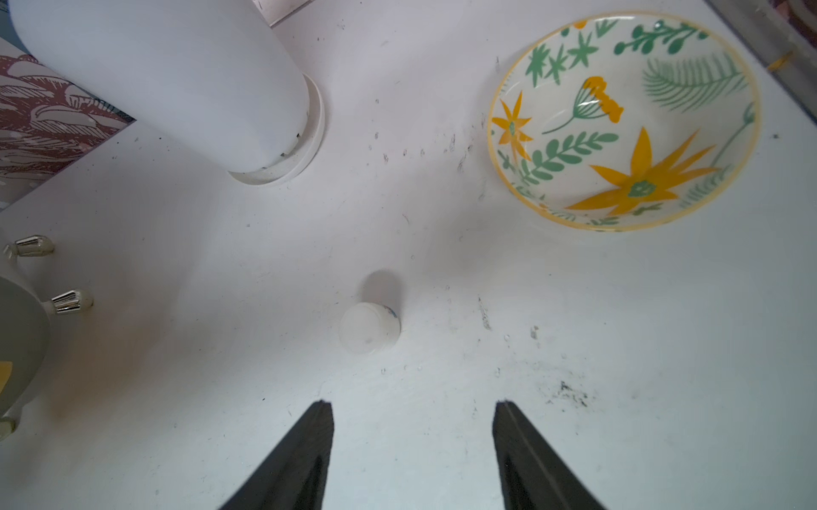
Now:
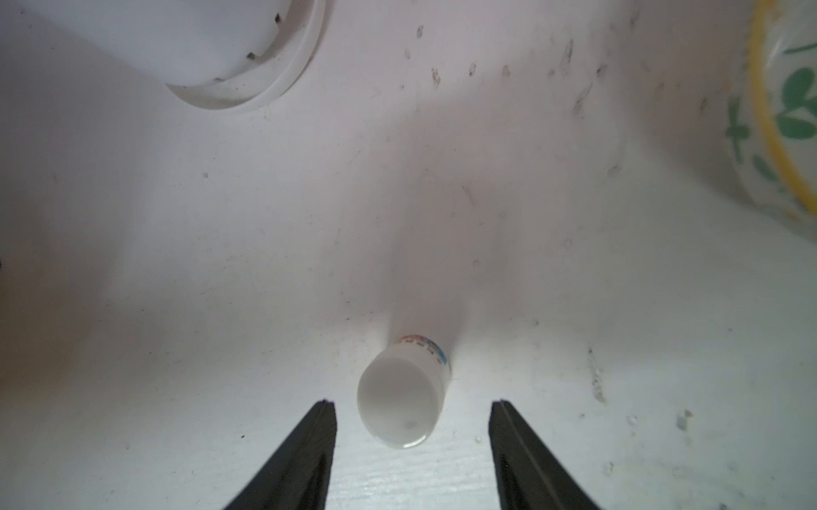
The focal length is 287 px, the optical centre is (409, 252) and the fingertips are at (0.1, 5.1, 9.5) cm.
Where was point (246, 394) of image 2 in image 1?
[268, 367]
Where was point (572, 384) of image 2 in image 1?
[471, 322]
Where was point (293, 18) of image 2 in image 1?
[306, 134]
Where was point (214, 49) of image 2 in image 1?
[262, 149]
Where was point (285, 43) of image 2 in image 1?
[301, 146]
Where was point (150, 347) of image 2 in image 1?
[200, 345]
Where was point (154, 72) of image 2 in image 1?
[228, 165]
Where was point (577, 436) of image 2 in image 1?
[478, 354]
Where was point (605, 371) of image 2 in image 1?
[489, 310]
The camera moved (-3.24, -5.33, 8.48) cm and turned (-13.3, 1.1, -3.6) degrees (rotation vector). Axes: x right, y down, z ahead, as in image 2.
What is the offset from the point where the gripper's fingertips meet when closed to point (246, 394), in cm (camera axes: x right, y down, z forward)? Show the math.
In image 1: (268, 367)
Lens distortion: small
With the camera's turn undone = (268, 367) rotated by (13.3, -1.1, 3.6) degrees = (265, 287)
Parallax in y = 287 − 394 = -107 px
Pixels from centre = 287 − 252 = 35 px
Depth = (focal length × move down − pixels from centre × move ahead) / parallax = (287 × (-5.33) − 35 × 8.48) / (-107) = (-1529.71 − 296.8) / (-107) = -1826.51 / (-107) = 17.1 cm
Right of the camera ≈ -9.8 cm
Down from the camera ≈ 7.9 cm
From the fingertips = (right, down, depth) − fingertips = (-9.8, 7.9, 17.1) − (0.1, 5.1, 9.5) = (-9.9, 2.8, 7.6) cm
Between the fingers? no
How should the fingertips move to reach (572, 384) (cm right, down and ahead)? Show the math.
In image 1: (471, 322)
Lens distortion: small
With the camera's turn undone = (471, 322) rotated by (13.3, -1.1, 3.6) degrees = (461, 257)
Parallax in y = 257 − 384 = -127 px
Pixels from centre = 257 − 252 = 5 px
Depth = (focal length × move down − pixels from centre × move ahead) / parallax = (287 × (-5.33) − 5 × 8.48) / (-127) = (-1529.71 − 42.4) / (-127) = -1572.11 / (-127) = 12.4 cm
Right of the camera ≈ 7.0 cm
Down from the camera ≈ 5.4 cm
From the fingertips = (right, down, depth) − fingertips = (7.0, 5.4, 12.4) − (0.1, 5.1, 9.5) = (6.9, 0.3, 2.9) cm
Between the fingers? no
